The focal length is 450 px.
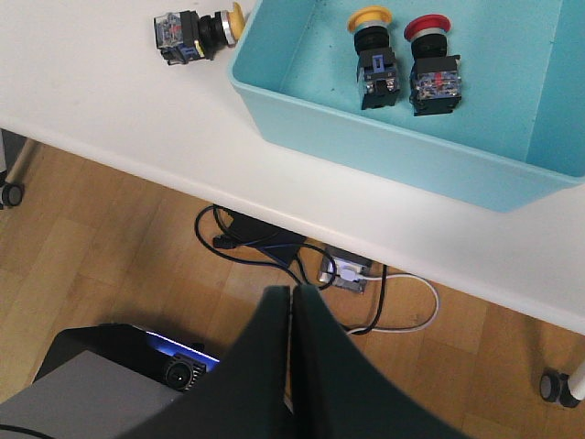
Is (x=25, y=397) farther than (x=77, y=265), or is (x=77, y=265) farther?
(x=77, y=265)

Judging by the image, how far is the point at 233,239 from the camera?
1.089m

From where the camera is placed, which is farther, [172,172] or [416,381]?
[416,381]

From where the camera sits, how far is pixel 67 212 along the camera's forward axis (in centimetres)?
115.8

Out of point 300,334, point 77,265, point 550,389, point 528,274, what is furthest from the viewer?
point 77,265

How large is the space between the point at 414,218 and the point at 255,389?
0.327m

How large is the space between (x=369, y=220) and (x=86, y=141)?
26.1 cm

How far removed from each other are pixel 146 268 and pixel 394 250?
86.3 cm

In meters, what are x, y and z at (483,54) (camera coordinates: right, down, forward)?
(0.171, -0.148, 0.405)

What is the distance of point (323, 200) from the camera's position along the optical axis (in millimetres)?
385

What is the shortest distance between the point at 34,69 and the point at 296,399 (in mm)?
452

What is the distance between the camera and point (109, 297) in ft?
3.587

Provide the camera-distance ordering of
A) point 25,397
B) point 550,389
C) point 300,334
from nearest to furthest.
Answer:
point 300,334 → point 25,397 → point 550,389

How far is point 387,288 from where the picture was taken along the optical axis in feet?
3.550

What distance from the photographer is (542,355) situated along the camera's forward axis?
1.028m

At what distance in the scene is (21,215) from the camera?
45.71 inches

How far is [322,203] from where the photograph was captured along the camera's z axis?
0.384 m

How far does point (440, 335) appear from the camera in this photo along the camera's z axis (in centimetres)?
104.9

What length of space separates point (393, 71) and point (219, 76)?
0.525 feet

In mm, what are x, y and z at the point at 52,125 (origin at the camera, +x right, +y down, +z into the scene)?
(-218, -86, 411)

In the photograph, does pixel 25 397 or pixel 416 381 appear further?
pixel 416 381

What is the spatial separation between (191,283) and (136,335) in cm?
17.0

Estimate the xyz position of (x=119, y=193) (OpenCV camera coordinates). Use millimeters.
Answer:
(-446, -66, 1164)
